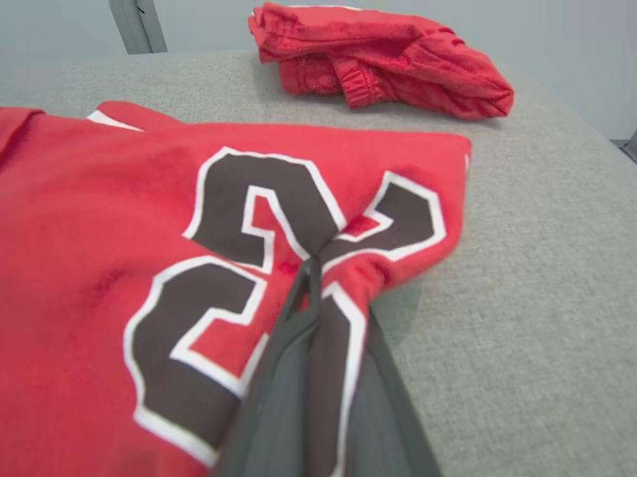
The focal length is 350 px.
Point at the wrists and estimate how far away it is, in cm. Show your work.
Position in the image: (374, 56)
Edge pixels: (257, 48), (499, 73)
Size in pixels = sqrt((499 - 257)^2 + (73 - 48)^2) = 243 px
Physical size ≈ 14.4 cm
Distance = focal length * physical size / size in pixels = 350 * 14.4 / 243 = 20.7 cm
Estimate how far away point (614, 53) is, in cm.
62.6
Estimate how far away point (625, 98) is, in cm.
70.3
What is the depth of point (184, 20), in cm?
53.0
